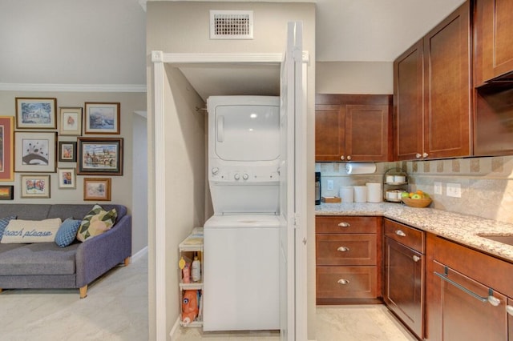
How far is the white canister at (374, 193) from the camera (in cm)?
265.4
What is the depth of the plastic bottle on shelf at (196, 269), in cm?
190.1
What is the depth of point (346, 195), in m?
2.717
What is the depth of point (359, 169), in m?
2.686
